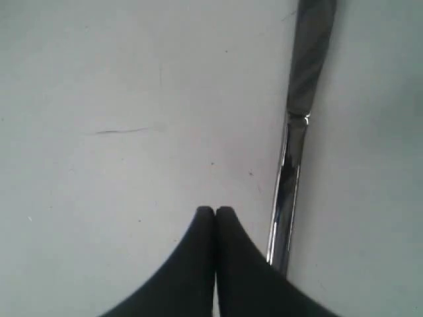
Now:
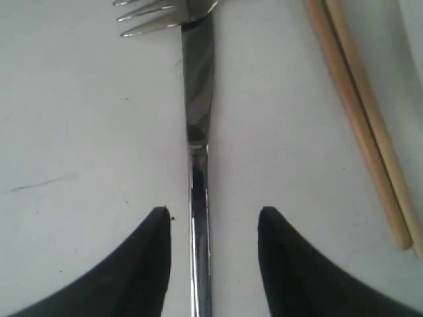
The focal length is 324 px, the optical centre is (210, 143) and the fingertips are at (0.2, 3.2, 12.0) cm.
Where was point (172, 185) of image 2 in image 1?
[261, 155]
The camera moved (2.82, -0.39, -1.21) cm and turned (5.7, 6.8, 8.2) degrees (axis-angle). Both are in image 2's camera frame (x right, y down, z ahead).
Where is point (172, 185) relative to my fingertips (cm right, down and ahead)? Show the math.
Same point in image 1: (261, 155)
Lens distortion: small
Corrected for the turn = (261, 155) rotated by (-5.7, -6.8, -8.2) degrees = (226, 182)
Disparity in x = 226 − 172 = 54 px
Pixels from centre = 226 − 210 = 16 px
Depth = (focal length × move right − pixels from centre × move ahead) / disparity = (324 × 2.82 − 16 × (-1.21)) / 54 = (913.68 − (-19.36)) / 54 = 933.04 / 54 = 17.3 cm
Right of the camera = (x − centre x) × depth / focal length = (172 − 210) × 17.3 / 324 = -2.0 cm
Down from the camera = (y − centre y) × depth / focal length = (185 − 143) × 17.3 / 324 = 2.2 cm
From the fingertips = (right, down, depth) − fingertips = (-2.0, 2.2, 17.3) − (0.2, 3.2, 12.0) = (-2.2, -1.0, 5.3) cm
Between the fingers? no
